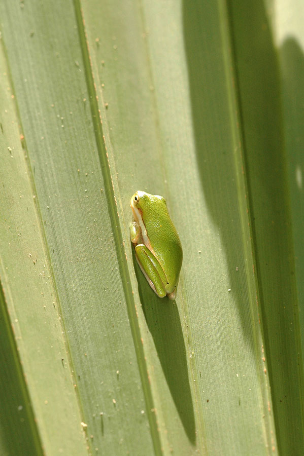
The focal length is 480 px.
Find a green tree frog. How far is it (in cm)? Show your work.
Pixel: (156, 243)
Endpoints: (143, 191), (170, 299)
Size in the image = √((170 - 143)² + (299 - 191)²) = 111 px
True size ≈ 3.7 cm
Distance from the camera = focal length · true size / size in the image = 480 · 3.7 / 111 = 16.0 cm
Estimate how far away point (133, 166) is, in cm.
16.6
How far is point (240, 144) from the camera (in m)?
0.158
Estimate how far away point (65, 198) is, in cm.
14.8
